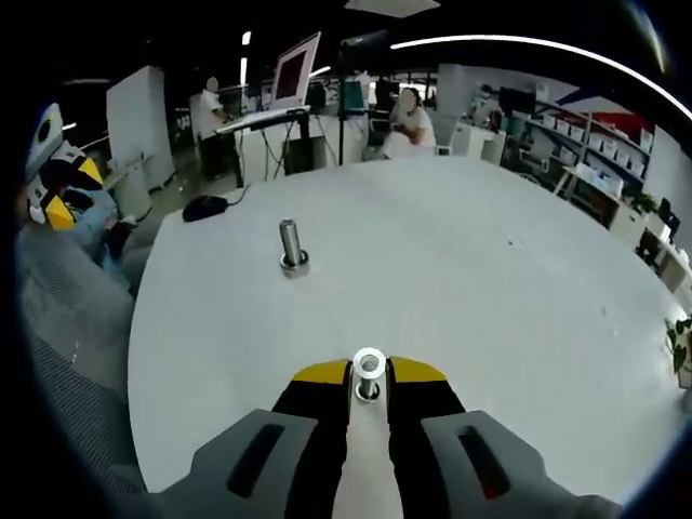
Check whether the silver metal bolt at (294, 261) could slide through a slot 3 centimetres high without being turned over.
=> no
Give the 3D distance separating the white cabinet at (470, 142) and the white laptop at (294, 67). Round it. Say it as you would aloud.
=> three hundred centimetres
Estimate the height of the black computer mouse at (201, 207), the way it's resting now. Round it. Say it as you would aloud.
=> three centimetres
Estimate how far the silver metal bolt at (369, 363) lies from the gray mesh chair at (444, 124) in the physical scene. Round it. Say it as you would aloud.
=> two hundred fifty-seven centimetres
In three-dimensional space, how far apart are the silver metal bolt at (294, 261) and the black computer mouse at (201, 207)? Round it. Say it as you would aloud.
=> thirty centimetres
